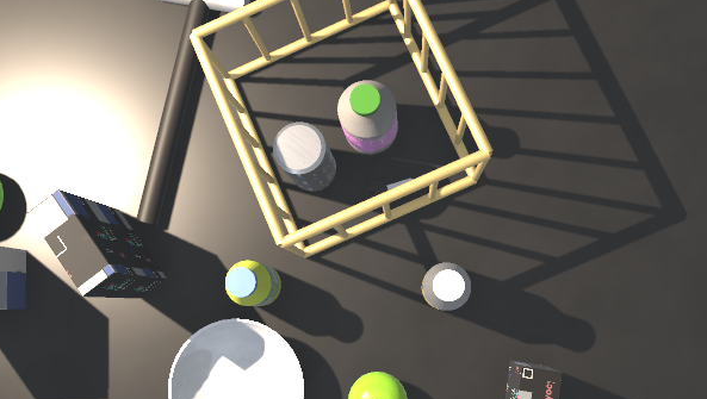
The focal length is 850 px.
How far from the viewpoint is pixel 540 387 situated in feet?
2.758

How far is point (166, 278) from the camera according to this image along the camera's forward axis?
96.7 cm

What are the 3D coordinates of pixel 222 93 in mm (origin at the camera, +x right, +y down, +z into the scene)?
(-127, -103, 817)

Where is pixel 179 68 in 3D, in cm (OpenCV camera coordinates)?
(-20.1, -15.2, 97.3)

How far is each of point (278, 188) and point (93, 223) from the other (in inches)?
8.52

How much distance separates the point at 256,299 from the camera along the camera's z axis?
0.873 metres

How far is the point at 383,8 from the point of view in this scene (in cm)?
98.1

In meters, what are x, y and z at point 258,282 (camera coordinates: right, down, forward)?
(-0.097, 0.085, 0.863)

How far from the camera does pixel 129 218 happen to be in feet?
3.219

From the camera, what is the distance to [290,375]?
927 millimetres

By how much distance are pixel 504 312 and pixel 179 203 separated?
38.6 cm

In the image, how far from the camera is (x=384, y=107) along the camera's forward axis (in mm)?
862

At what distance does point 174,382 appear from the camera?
915 mm

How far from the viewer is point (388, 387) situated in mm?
889
